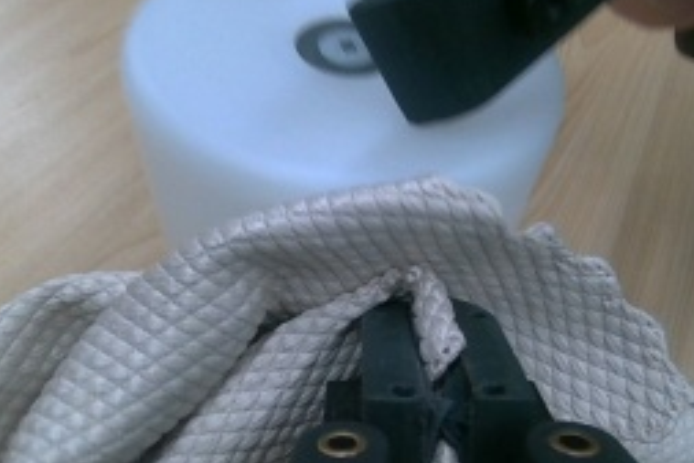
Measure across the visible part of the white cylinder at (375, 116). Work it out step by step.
Actual size ≈ 7.5 cm
Endpoints: (133, 116), (558, 116)
Size in the image = 558 - 133 = 425 px
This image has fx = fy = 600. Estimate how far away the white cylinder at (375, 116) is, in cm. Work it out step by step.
Depth = focal length * actual size / size in the image = 600 * 7.5 / 425 = 10.6 cm
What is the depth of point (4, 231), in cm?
22.7
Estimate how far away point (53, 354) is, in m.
0.097
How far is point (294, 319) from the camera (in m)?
0.103
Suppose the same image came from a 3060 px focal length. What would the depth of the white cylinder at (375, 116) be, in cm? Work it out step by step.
Depth = focal length * actual size / size in the image = 3060 * 7.5 / 425 = 54.0 cm
